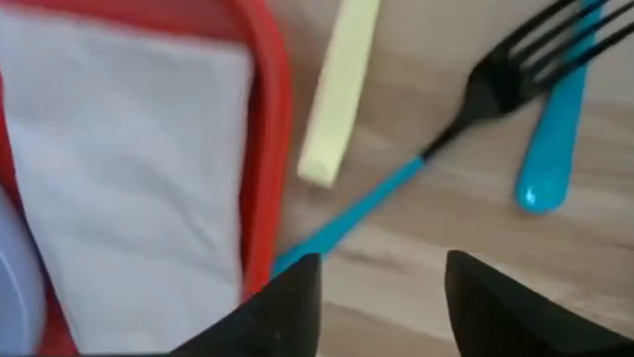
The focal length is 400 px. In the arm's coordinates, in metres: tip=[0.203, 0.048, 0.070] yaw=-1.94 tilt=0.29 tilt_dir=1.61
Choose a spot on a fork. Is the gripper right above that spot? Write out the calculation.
Fork: pixel (515, 75)
Where the gripper would land: (418, 160)
Gap right in the image: about 0.035 m
Gap up in the image: about 0.039 m
Image right, in the arm's axes = (cos(yaw), sin(yaw)) = (cos(-1.94), sin(-1.94)) = (-0.361, -0.933)
Image up, in the arm's axes = (-sin(yaw), cos(yaw)) = (0.933, -0.361)
Move = gap right * image right + gap up * image up = 0.035 * (-0.361, -0.933) + 0.039 * (0.933, -0.361) = (0.024, -0.047) m
New position = tip + move = (0.203, 0.048) + (0.024, -0.047) = (0.227, 0.001) m
Distance to move = sqrt(0.024^2 + (-0.047)^2) = 0.053 m
Lined up (within 0.02 m)? 0.053 >= 0.02, so no
